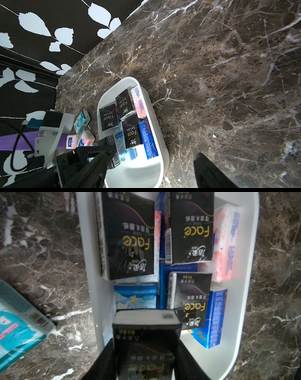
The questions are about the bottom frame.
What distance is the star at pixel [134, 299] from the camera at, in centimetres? Approx. 12.5 centimetres.
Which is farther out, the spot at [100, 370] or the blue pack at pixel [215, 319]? The blue pack at pixel [215, 319].
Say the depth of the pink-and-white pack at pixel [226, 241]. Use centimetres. Approx. 11.5 centimetres.
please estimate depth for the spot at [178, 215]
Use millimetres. Approx. 96 millimetres.
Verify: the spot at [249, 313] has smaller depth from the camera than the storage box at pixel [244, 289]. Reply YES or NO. NO.
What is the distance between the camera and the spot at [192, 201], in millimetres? Approx. 96 millimetres.
